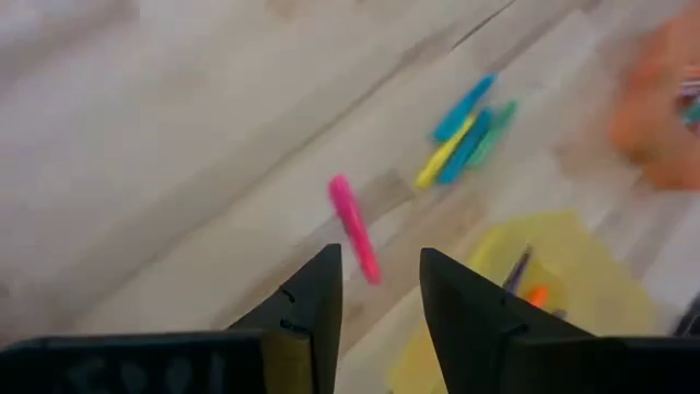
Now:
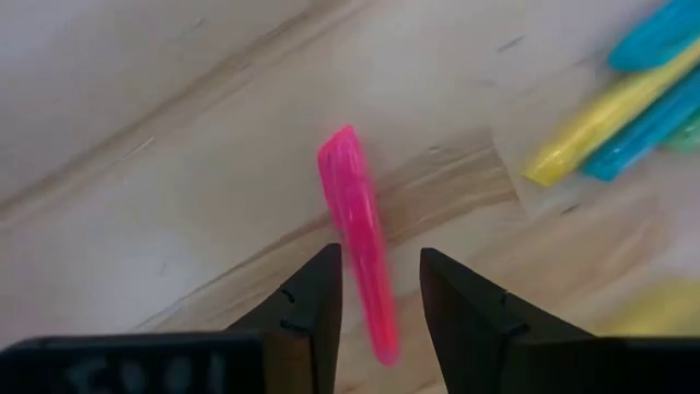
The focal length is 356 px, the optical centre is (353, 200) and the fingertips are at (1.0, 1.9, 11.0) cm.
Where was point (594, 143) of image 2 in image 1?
[438, 168]
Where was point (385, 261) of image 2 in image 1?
[365, 235]
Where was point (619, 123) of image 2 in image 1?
[445, 158]
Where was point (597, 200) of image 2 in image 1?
[449, 194]
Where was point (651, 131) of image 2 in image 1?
[458, 160]
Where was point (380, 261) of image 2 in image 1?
[362, 236]
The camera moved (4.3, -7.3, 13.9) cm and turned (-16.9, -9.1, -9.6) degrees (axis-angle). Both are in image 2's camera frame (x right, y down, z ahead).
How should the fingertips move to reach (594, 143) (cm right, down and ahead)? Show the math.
In image 1: (438, 168)
Lens distortion: small
With the camera's turn undone = (438, 168) rotated by (16.9, 9.1, 9.6) degrees = (524, 73)
Disparity in x = 524 - 594 = -70 px
Pixels from centre = 524 - 353 = 171 px
Depth = (focal length * move right - pixels from centre * move ahead) / disparity = (356 * 4.3 - 171 * 13.9) / (-70) = (1530.8 - 2376.9) / (-70) = -846.1 / (-70) = 12.1 cm
Right of the camera = (x - centre x) * depth / focal length = (594 - 353) * 12.1 / 356 = 8.2 cm
Down from the camera = (y - centre y) * depth / focal length = (143 - 200) * 12.1 / 356 = -1.9 cm
Offset = (right, down, depth) - fingertips = (8.2, -1.9, 12.1) - (1.0, 1.9, 11.0) = (7.2, -3.8, 1.1) cm
Between the fingers? no
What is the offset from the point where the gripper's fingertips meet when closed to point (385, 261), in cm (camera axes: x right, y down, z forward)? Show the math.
In image 1: (365, 235)
Lens distortion: small
With the camera's turn undone = (365, 235) rotated by (16.9, 9.1, 9.6) degrees = (426, 135)
Disparity in y = 135 - 261 = -126 px
Pixels from centre = 135 - 200 = -65 px
Depth = (focal length * move down - pixels from centre * move ahead) / disparity = (356 * (-7.3) - (-65) * 13.9) / (-126) = (-2598.8 - (-903.5)) / (-126) = -1695.3 / (-126) = 13.5 cm
Right of the camera = (x - centre x) * depth / focal length = (385 - 353) * 13.5 / 356 = 1.2 cm
Down from the camera = (y - centre y) * depth / focal length = (261 - 200) * 13.5 / 356 = 2.3 cm
Offset = (right, down, depth) - fingertips = (1.2, 2.3, 13.5) - (1.0, 1.9, 11.0) = (0.2, 0.4, 2.5) cm
Between the fingers? no
